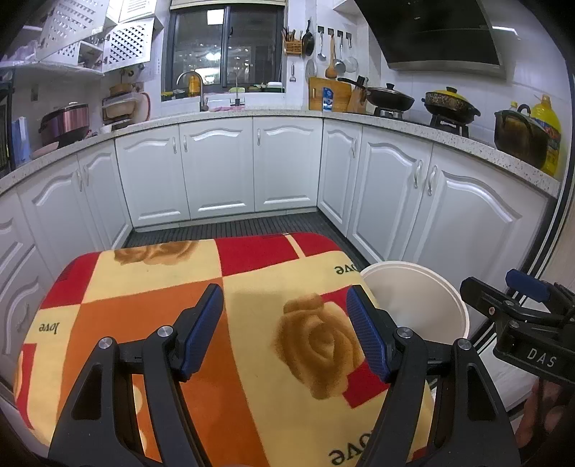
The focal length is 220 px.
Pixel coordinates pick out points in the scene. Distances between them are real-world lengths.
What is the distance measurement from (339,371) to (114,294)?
0.333 meters

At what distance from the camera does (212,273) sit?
32.1cm

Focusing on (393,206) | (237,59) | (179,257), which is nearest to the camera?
(179,257)

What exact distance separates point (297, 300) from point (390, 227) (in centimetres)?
75.7

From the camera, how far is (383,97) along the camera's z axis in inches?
38.12

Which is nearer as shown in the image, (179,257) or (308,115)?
(179,257)

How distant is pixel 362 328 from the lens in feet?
0.296

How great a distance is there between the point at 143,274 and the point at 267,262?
209 mm

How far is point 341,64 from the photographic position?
1.311 metres

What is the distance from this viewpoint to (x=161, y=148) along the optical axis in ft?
3.708

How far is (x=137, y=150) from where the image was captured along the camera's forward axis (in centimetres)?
107.9

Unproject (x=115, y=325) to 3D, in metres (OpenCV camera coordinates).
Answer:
(-0.230, 0.123, 0.216)

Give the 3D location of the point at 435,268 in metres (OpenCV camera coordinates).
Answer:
(0.537, 0.120, 0.649)

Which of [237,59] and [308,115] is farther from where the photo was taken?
[237,59]

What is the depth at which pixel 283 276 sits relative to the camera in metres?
0.323

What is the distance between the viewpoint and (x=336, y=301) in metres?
0.282

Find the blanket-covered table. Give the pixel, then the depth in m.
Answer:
[150,286], 0.286 m

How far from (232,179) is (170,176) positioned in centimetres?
40.8
